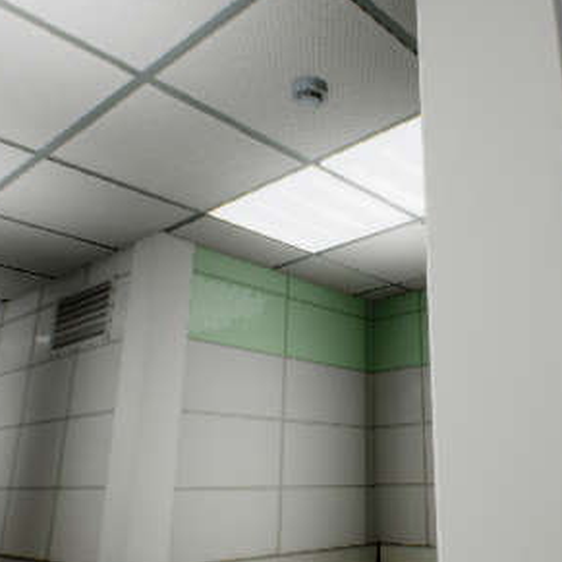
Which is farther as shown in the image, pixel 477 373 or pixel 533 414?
pixel 477 373

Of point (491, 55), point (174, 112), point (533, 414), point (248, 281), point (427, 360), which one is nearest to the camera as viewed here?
point (533, 414)

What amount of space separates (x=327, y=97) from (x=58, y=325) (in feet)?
11.3

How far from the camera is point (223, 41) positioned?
2.51m

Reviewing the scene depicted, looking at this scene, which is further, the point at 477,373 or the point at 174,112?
the point at 174,112

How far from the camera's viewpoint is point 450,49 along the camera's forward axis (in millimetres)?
1180

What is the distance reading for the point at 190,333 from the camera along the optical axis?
4.47m

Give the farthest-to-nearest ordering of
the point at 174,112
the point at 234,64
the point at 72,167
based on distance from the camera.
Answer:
the point at 72,167, the point at 174,112, the point at 234,64

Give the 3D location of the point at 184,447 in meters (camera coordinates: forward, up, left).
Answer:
(4.25, -1.10, 0.61)

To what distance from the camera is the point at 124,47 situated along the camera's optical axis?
2.60 metres

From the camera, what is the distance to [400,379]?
5.44m

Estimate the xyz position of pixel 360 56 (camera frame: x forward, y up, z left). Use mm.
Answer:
(2523, 921, -339)

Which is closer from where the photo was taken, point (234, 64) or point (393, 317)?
point (234, 64)

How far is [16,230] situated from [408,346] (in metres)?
3.21

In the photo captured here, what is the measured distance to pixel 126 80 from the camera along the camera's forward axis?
9.22 feet

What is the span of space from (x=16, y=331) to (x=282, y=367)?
2586 millimetres

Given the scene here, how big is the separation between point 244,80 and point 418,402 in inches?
135

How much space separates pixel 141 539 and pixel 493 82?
3612mm

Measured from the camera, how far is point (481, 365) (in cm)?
97

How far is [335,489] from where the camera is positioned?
5.07 metres

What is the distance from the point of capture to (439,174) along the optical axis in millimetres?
1129

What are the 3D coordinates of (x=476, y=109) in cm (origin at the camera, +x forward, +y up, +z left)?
(110, 32, -36)

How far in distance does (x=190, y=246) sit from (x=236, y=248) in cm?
33
